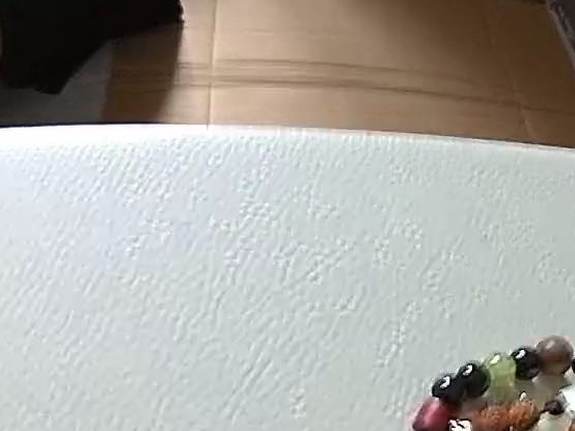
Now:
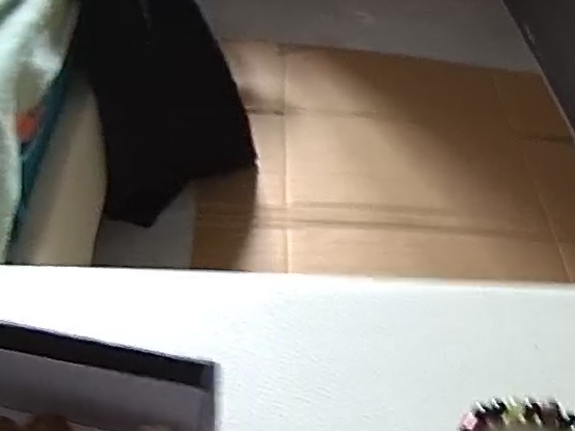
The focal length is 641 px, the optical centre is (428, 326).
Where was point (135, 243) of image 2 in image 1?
[35, 110]
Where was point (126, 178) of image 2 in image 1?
[26, 39]
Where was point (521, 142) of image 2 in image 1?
[486, 2]
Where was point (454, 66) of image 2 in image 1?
out of view
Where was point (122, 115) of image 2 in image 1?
out of view
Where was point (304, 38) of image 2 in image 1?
out of view
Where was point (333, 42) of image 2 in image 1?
out of view
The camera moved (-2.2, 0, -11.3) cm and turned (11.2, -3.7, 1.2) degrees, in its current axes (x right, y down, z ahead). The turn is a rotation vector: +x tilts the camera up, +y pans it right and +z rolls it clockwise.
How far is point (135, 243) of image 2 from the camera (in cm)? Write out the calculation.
In image 1: (35, 110)
Lens distortion: too large to triangulate
Depth by eye ≈ 79.4 cm
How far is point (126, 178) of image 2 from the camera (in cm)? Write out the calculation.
In image 1: (26, 39)
Lens distortion: too large to triangulate
Depth by eye ≈ 71.7 cm
